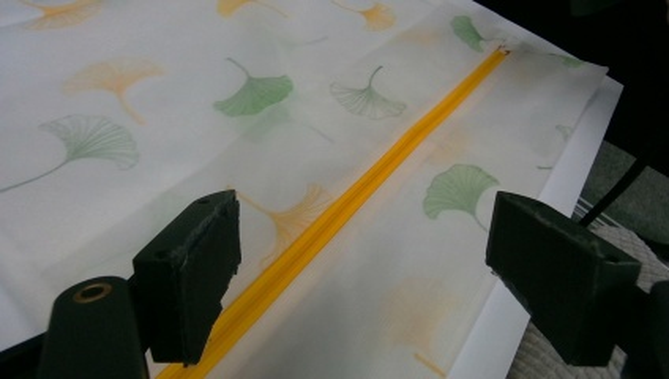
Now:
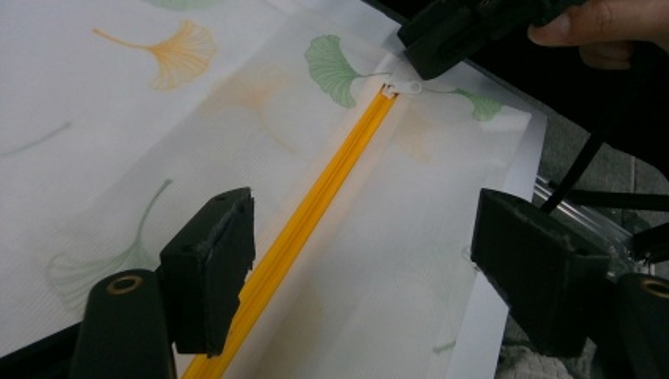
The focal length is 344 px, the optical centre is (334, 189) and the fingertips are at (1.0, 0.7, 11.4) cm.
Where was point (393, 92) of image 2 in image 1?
[506, 50]
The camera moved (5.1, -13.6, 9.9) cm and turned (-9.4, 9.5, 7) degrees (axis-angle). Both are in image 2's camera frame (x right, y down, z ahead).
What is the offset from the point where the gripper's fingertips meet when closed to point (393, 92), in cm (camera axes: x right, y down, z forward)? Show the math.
In image 1: (506, 50)
Lens distortion: small
Without the rotation = (506, 50) rotated by (9.4, -9.5, -7) degrees = (430, -27)
Parallax in y = -27 - 92 = -119 px
Pixels from centre = -27 - 189 = -216 px
Depth = (focal length * move down - pixels from centre * move ahead) / parallax = (344 * (-13.6) - (-216) * 9.9) / (-119) = (-4678.4 - (-2138.4)) / (-119) = -2540 / (-119) = 21.3 cm
Right of the camera = (x - centre x) * depth / focal length = (393 - 334) * 21.3 / 344 = 3.7 cm
Down from the camera = (y - centre y) * depth / focal length = (92 - 189) * 21.3 / 344 = -6.0 cm
From the fingertips = (right, down, depth) - fingertips = (3.7, -6.0, 21.3) - (1.0, 0.7, 11.4) = (2.7, -6.7, 9.9) cm
Between the fingers? no
